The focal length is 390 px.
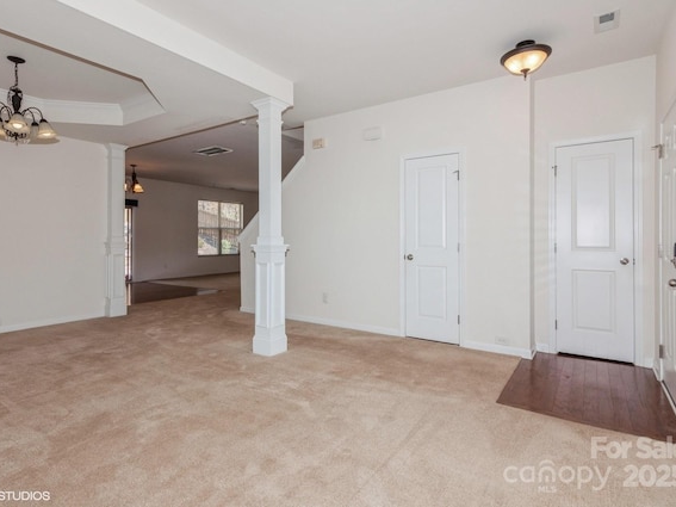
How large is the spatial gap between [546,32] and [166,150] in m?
6.67

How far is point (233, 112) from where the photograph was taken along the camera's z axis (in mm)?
4347

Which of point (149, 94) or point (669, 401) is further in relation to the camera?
point (149, 94)

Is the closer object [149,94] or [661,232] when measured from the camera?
[661,232]

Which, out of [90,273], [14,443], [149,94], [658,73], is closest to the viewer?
[14,443]

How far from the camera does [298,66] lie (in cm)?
370

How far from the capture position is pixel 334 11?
2.81 metres

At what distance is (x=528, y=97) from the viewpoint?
3.85 metres

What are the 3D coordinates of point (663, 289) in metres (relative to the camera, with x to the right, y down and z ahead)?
(2.61, 0.29, 3.17)

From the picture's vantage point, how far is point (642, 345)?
363cm

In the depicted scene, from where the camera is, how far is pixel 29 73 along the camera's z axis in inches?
156

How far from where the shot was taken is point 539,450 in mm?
2180

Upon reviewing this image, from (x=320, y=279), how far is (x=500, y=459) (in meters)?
3.54

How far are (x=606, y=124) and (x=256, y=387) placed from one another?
12.9 feet

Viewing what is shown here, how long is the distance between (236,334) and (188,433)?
2.45m

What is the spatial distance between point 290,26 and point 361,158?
2.11 m

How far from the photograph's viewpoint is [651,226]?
11.7ft

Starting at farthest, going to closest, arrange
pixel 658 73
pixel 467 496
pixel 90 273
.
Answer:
pixel 90 273
pixel 658 73
pixel 467 496

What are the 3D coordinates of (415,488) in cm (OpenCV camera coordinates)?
(36, 110, 184)

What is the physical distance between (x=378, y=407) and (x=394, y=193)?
2679 mm

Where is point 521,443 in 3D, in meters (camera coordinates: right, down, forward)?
(1.05, 1.09, 2.25)

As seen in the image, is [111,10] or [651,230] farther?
[651,230]

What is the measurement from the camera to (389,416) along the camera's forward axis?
101 inches
